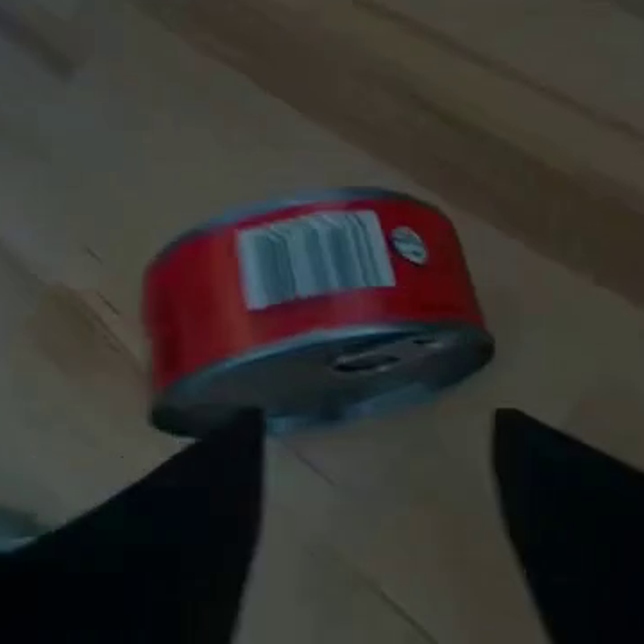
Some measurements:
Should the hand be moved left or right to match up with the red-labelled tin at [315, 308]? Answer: From what I can see, left.
